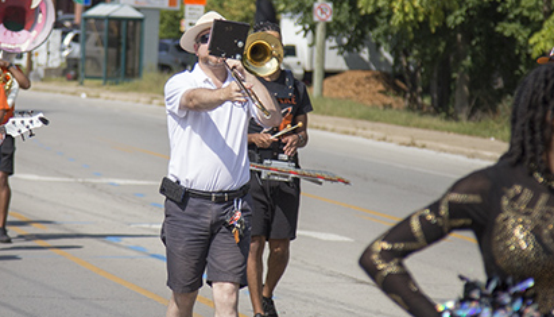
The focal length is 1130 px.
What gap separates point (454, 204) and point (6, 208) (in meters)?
8.40

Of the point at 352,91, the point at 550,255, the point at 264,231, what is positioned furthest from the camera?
the point at 352,91

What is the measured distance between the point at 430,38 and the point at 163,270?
22.3m

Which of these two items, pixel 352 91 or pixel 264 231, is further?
pixel 352 91

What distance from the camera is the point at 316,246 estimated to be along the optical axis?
11457 millimetres

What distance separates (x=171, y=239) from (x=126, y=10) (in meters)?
33.4

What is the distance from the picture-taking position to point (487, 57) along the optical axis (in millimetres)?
30833

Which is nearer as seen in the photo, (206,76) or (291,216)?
(206,76)

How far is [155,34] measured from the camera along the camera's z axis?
40656 mm

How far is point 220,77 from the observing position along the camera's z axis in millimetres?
5946

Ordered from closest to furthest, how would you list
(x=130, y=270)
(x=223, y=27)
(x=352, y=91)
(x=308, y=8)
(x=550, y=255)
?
(x=550, y=255), (x=223, y=27), (x=130, y=270), (x=308, y=8), (x=352, y=91)

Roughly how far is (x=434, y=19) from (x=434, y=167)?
28.6 feet

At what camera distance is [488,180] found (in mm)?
3329

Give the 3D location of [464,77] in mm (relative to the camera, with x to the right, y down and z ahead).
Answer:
(5064, -2189, 30953)

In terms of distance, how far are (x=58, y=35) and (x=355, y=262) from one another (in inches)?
1314

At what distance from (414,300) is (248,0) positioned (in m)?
46.0

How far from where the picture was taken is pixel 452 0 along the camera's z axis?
2747 cm

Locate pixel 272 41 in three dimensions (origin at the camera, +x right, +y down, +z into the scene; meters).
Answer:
(-0.02, -0.63, 6.12)

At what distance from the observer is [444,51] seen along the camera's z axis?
31342 mm

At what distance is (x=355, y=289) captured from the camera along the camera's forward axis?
9379 mm

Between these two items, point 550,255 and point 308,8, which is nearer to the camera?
point 550,255

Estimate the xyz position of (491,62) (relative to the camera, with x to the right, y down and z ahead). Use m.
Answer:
(5.81, -2.60, 31.07)

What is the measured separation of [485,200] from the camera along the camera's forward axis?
330 cm
